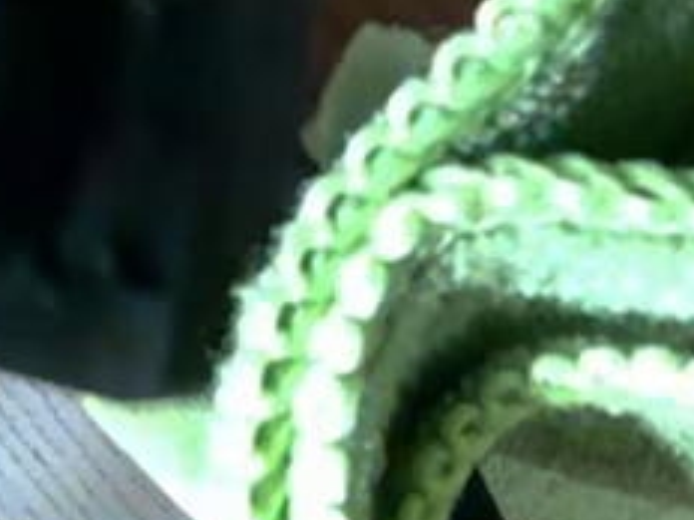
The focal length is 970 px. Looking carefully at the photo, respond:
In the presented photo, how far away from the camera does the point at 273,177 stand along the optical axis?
123 mm

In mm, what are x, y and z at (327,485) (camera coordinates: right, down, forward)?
(-1, 16, 70)

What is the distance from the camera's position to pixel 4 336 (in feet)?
0.404

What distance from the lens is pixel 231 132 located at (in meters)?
0.118

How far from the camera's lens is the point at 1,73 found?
109 mm

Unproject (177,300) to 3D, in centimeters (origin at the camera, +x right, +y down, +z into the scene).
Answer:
(-2.0, 0.5, 11.8)

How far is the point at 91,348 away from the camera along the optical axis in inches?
4.81

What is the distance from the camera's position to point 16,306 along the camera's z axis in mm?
121

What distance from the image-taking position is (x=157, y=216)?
118 mm

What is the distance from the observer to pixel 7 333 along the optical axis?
12.3cm

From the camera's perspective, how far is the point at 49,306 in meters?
0.123
